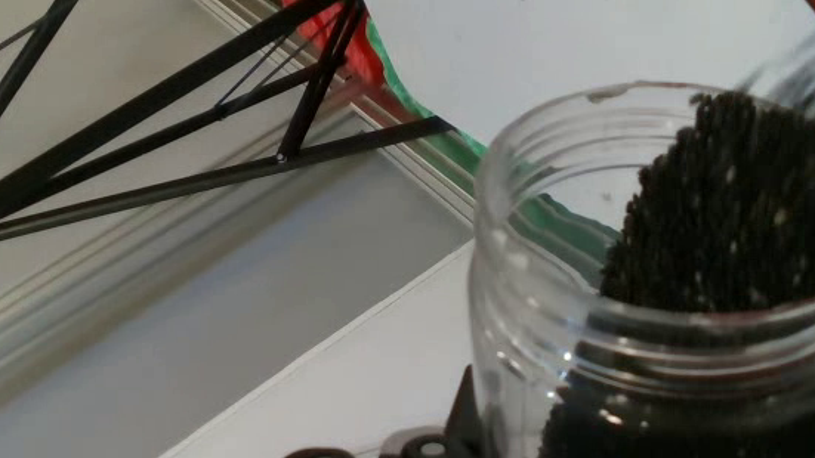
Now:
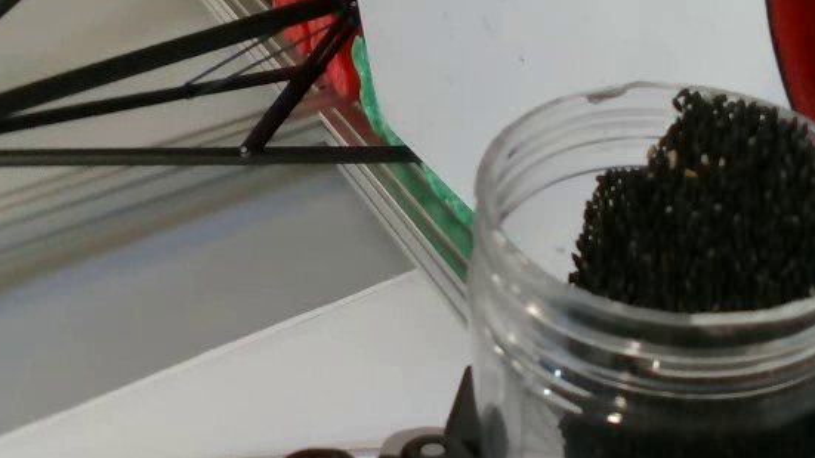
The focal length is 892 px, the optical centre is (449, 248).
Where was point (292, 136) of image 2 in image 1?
[329, 132]
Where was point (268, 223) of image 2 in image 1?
[325, 222]
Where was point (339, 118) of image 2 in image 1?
[370, 104]
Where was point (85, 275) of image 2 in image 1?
[164, 309]
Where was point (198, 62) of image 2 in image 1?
[223, 80]
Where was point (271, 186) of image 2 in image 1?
[320, 185]
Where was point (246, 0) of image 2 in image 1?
[256, 7]
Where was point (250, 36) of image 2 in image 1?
[267, 41]
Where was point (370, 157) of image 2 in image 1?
[406, 135]
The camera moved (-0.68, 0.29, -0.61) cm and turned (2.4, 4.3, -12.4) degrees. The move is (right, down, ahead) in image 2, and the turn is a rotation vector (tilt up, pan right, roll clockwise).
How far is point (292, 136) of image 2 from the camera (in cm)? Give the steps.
Same point in image 1: (329, 132)
Lens distortion: small
Without the rotation = (329, 132) rotated by (-2.4, -4.3, 12.4) degrees = (285, 138)
Disparity in x = 285 − 292 = -7 px, too small to triangulate
Depth ≈ 111.6 cm
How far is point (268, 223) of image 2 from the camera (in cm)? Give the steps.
Same point in image 1: (325, 222)
Lens distortion: small
Without the rotation = (325, 222) rotated by (-2.4, -4.3, 12.4) degrees = (261, 225)
Disparity in x = 261 − 268 = -7 px, too small to triangulate
Depth ≈ 105.4 cm
